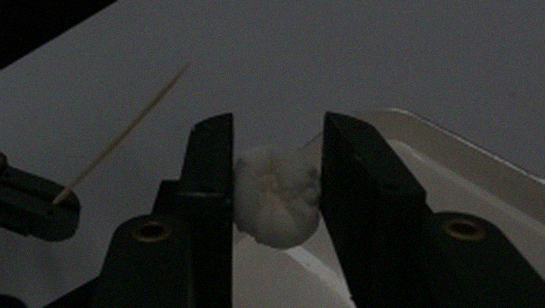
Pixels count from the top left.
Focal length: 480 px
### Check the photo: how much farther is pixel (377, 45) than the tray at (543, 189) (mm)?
Approximately 121 mm

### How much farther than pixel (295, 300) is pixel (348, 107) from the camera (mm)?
Approximately 75 mm

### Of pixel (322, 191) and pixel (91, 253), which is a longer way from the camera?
Pixel (91, 253)

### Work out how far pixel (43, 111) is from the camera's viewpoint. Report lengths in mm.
Approximately 386 mm

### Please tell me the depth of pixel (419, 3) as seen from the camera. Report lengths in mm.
Approximately 343 mm

